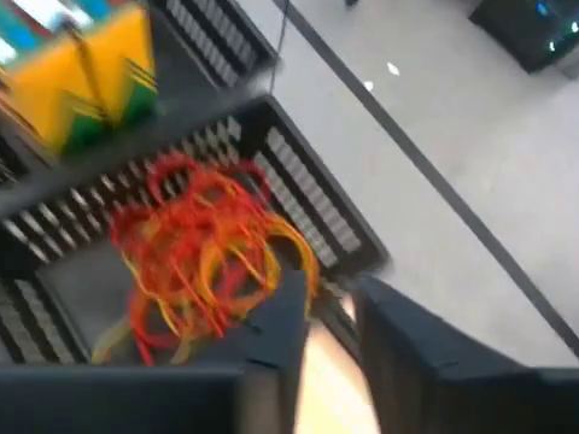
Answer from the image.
(1) How far off is the yellow-green crayon box near 87,72 from whoever took this picture, in m? Number only.
Solution: 0.149
(2) Estimate how far from the lens the point at 50,188 is. In m, please. Number only.
Solution: 0.159
(3) distance from camera to the point at 224,145, in m? Number only.
Solution: 0.210
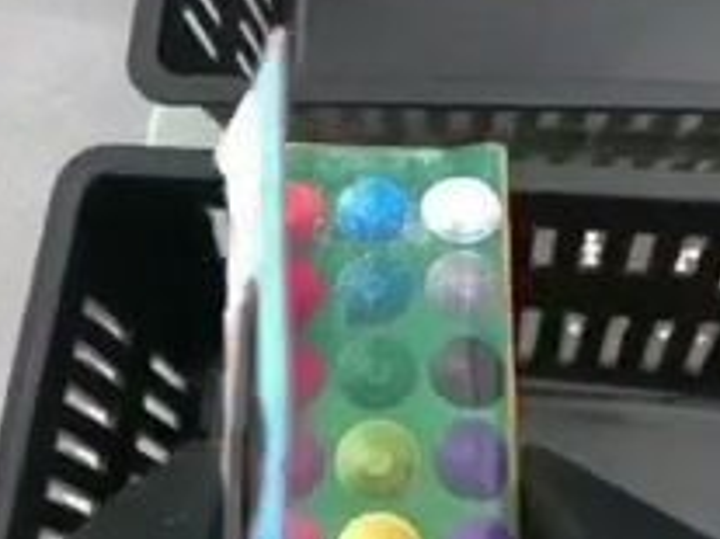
(4) How far off is the thin card packet near 384,509 from whoever took this picture, in m? Number only.
Solution: 0.092
(5) Estimate how far from the lens the point at 328,373 is. In m, please. Number only.
Solution: 0.096
(6) distance from camera to the point at 436,523, in m? Number only.
Solution: 0.092
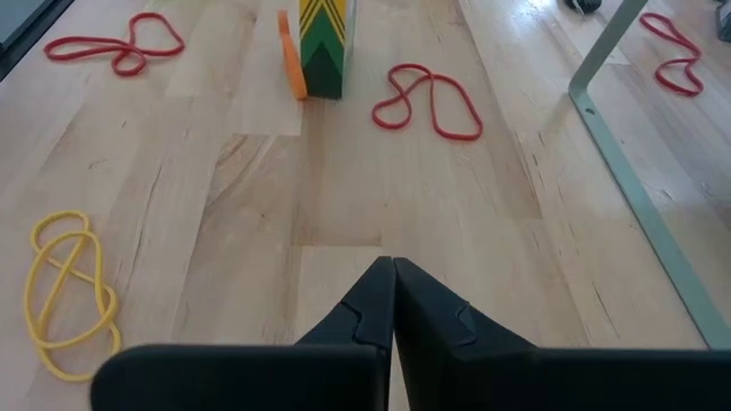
(7) How far off is the box near 322,46 from whoever took this picture, in m? Number only.
Solution: 0.227
(8) Estimate how far from the lens the point at 75,85 is. In m, please. Number only.
Solution: 0.241
(9) distance from camera to the point at 576,336, in m? Number only.
Solution: 0.168
